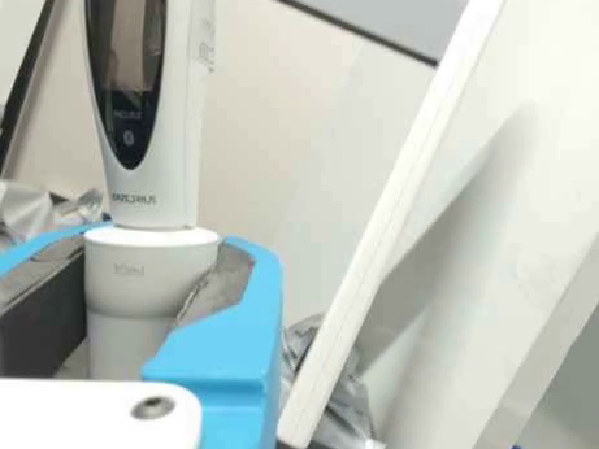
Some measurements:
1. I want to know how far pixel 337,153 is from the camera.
approximately 545 millimetres
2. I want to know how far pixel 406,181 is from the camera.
approximately 312 millimetres
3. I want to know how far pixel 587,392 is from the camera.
approximately 565 millimetres
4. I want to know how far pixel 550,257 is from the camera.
approximately 314 millimetres
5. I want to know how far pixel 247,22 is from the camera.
approximately 1128 millimetres
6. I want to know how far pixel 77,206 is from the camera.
approximately 483 millimetres
